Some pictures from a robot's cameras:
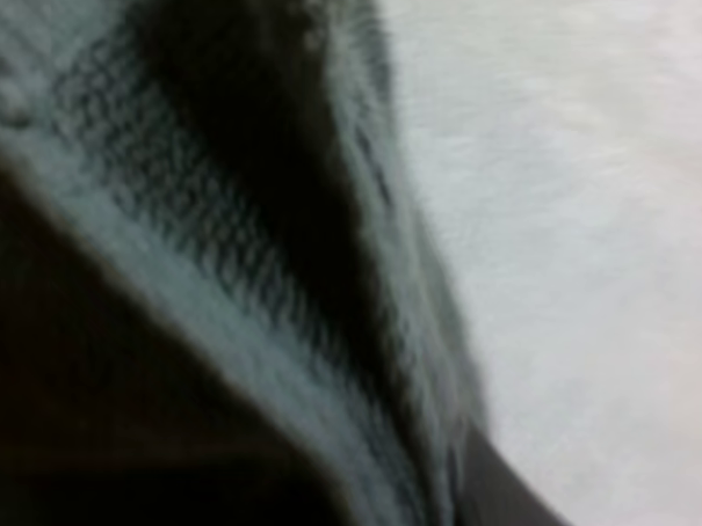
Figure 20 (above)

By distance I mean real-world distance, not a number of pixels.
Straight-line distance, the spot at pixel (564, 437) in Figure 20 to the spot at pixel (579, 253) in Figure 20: 7.9 centimetres.
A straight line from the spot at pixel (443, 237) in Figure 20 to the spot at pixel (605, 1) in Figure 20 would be 14.4 centimetres long.
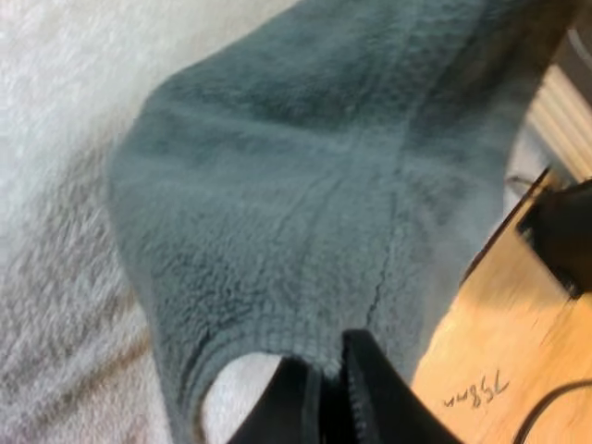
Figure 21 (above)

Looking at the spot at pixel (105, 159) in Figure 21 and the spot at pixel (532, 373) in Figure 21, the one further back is the spot at pixel (532, 373) in Figure 21.
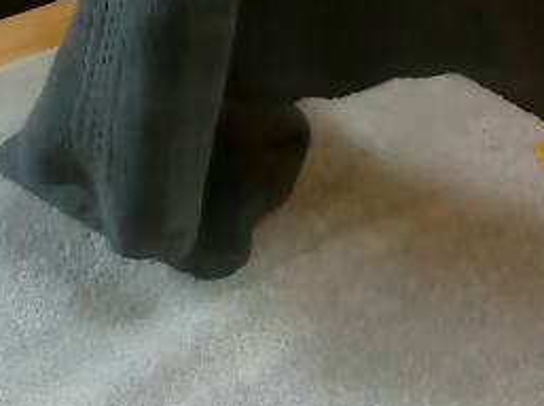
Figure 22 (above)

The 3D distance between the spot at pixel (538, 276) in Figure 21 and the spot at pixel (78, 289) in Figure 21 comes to 37.5 centimetres.
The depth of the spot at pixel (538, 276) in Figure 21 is 49.8 centimetres.
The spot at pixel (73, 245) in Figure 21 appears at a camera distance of 34.2 centimetres.
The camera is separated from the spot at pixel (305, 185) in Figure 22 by 72.9 centimetres.
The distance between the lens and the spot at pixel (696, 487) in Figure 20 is 37.8 centimetres.
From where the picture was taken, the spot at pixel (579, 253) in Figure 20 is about 30.4 centimetres away.
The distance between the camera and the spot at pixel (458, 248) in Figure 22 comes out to 69.7 centimetres.
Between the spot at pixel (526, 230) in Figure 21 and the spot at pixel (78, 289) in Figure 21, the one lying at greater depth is the spot at pixel (526, 230) in Figure 21.
